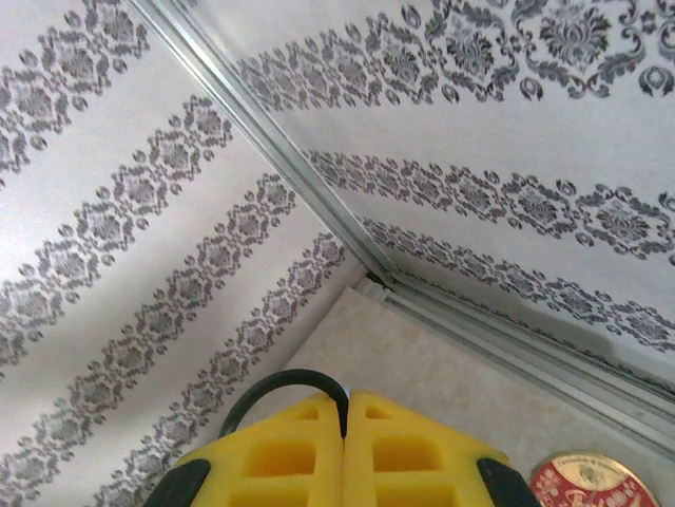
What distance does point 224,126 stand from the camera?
53.4 centimetres

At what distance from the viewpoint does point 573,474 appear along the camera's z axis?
334 mm

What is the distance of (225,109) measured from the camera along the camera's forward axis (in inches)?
20.42

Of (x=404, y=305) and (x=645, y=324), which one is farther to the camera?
(x=404, y=305)

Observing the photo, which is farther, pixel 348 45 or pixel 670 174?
pixel 348 45

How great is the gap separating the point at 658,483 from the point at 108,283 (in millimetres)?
593

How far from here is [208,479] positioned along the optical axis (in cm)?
5.9

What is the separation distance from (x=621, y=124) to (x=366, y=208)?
0.381m

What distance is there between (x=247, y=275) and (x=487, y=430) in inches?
14.72

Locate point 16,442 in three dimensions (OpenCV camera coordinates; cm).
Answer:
(-39.4, 22.6, 50.4)

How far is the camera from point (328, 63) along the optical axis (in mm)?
341

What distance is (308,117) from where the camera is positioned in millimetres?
455

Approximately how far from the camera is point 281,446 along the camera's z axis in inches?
2.78

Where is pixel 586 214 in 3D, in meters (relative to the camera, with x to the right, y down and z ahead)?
(0.168, -0.029, 0.277)

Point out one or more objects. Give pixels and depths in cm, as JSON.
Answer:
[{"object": "red tin", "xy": [586, 483], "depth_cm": 32.6}]

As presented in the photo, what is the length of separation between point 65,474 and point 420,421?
655 millimetres

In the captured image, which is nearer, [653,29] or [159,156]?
[653,29]

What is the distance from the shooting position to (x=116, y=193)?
0.491 m
